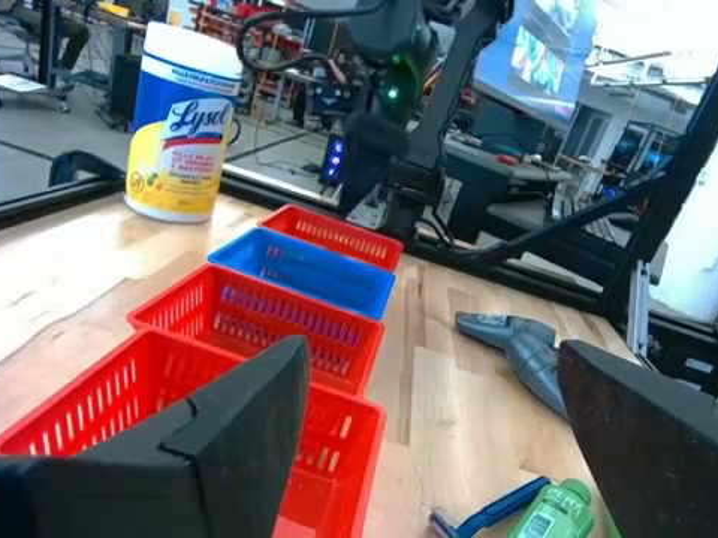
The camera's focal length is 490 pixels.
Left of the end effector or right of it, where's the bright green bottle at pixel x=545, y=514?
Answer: right
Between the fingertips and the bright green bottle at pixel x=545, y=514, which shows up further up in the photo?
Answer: the fingertips
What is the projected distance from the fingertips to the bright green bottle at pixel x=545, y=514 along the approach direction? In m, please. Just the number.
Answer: 0.107
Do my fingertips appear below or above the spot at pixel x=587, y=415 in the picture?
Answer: above
